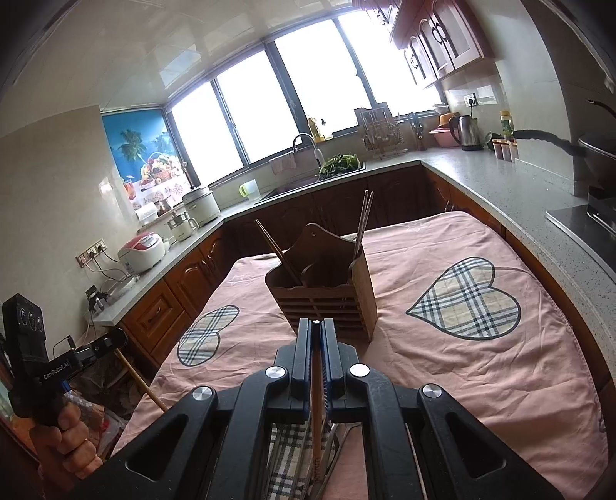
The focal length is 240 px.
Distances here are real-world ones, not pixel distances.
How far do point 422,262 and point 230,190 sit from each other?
6.975 feet

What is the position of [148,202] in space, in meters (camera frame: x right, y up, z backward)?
(-1.487, 0.553, -1.717)

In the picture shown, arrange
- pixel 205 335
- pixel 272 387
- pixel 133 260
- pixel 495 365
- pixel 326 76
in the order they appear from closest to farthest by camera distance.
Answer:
pixel 272 387 → pixel 495 365 → pixel 205 335 → pixel 133 260 → pixel 326 76

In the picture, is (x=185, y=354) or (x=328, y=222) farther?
(x=328, y=222)

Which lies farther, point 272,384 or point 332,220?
point 332,220

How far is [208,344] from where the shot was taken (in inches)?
19.04

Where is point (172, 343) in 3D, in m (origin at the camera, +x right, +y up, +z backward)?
(-0.765, -0.431, -1.075)

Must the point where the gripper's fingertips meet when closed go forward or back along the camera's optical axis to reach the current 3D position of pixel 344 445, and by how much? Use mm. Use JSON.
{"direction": "forward", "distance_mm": 94}

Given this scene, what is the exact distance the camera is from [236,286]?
69.2 cm

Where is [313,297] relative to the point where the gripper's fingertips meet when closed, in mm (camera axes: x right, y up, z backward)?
(-1, -13, -221)

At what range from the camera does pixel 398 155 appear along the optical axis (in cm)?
149.5

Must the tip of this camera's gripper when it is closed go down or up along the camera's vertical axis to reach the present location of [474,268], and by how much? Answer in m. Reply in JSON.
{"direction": "up", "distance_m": 0.028}

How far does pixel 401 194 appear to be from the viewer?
4.364 feet

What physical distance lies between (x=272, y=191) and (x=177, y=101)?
1.649 m

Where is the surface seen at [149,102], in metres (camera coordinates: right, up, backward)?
(-1.737, 1.710, -1.612)

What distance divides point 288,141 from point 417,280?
201.6cm

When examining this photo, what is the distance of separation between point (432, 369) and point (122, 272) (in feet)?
5.787

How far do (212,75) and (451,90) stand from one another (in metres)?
2.221

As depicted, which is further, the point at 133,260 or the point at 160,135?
the point at 160,135

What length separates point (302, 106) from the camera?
5.893 feet

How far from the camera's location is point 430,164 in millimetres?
1024

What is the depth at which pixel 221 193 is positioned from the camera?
2219 millimetres

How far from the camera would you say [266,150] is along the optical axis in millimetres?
2089

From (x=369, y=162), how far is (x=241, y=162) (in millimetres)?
1309

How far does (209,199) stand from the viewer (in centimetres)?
176.8

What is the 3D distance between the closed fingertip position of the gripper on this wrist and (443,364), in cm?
24.2

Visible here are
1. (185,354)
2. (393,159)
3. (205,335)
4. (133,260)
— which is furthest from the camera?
(393,159)
